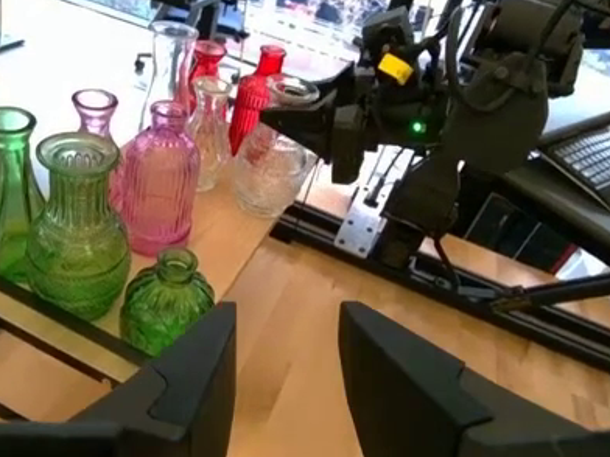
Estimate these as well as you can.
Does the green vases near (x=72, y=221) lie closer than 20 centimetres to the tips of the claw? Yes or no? No
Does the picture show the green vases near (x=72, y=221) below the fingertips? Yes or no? No
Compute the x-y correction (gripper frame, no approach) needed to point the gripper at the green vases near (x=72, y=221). Left 11.9 centimetres and down 4.8 centimetres
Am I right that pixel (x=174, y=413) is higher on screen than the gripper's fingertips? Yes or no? No
